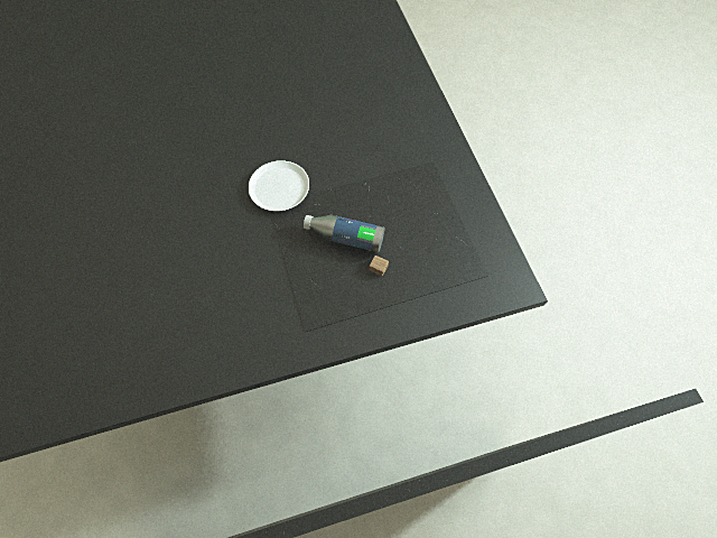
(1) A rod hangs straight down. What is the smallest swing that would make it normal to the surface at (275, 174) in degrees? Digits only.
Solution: 1
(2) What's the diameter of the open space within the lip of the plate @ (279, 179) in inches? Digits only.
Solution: 5
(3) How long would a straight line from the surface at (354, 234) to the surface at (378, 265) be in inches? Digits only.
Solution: 3
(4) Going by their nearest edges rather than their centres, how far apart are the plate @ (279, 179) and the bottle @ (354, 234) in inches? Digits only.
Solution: 2
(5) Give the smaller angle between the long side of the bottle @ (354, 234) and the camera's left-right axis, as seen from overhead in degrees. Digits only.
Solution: 16
